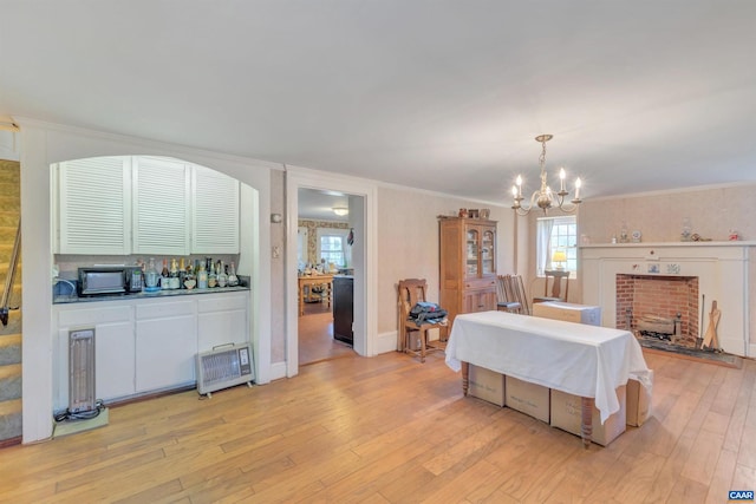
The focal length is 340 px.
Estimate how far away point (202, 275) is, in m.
3.69
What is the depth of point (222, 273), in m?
3.74
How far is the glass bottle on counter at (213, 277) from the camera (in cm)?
373.4
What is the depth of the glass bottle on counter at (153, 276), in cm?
344.9
